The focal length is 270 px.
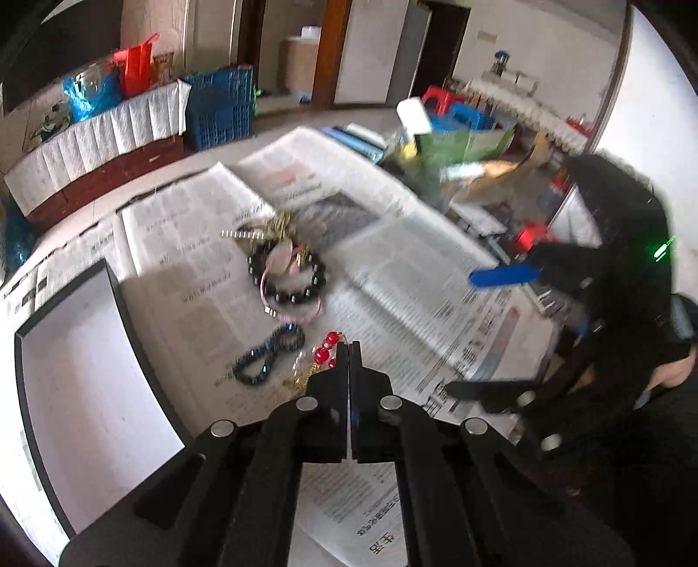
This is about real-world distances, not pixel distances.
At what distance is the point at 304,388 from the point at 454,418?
0.426ft

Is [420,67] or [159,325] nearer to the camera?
[159,325]

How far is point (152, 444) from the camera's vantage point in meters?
0.143

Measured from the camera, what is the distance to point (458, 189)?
1.230ft

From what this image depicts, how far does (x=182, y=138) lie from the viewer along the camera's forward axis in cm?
117.1

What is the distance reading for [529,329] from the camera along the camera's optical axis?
0.895 feet

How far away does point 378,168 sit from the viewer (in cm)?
44.2

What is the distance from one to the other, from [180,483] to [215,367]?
168 mm

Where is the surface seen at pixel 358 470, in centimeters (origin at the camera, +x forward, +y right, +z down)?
(16.5, 1.0, 13.6)

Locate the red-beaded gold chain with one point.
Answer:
(325, 353)

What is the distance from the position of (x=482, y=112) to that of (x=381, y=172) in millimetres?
1924

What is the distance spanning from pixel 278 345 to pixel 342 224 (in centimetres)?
18.3

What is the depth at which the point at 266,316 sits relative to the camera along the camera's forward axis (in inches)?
9.32

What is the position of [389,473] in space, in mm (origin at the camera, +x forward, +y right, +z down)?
(166, 33, 141)

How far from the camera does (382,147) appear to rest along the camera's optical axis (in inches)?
17.64

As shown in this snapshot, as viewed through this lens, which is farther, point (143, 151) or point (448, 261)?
point (143, 151)

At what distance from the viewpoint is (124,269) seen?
0.238 m

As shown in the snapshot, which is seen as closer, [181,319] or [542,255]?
[542,255]
